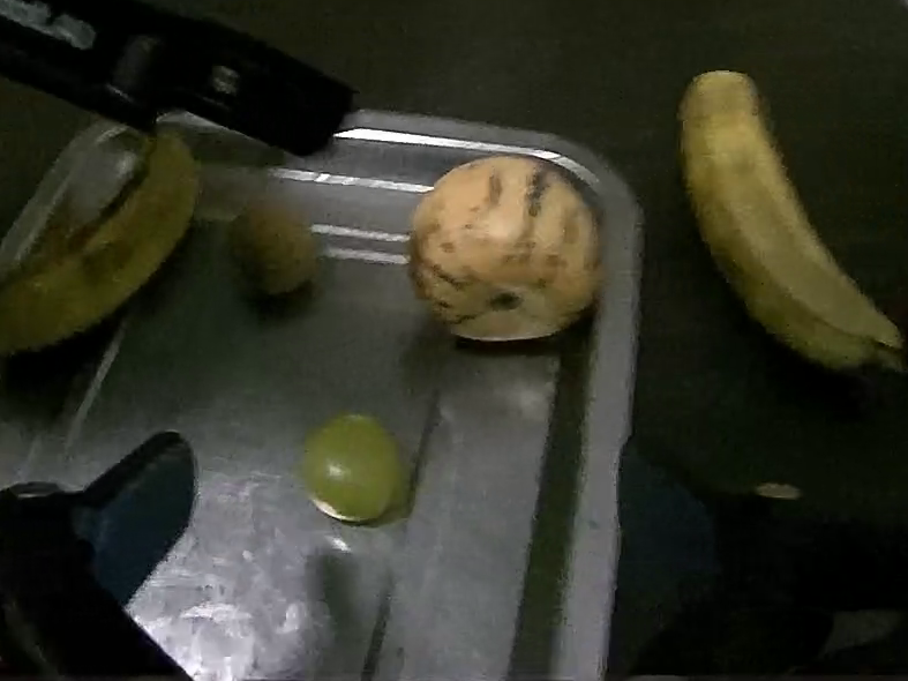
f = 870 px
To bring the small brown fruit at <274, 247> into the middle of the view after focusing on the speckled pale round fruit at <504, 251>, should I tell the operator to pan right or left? left
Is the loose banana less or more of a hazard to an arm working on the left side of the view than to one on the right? less
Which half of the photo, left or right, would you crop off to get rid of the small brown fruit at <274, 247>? left
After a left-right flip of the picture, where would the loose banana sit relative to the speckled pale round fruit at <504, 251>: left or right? left
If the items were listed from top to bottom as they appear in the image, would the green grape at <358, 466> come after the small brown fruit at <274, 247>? yes
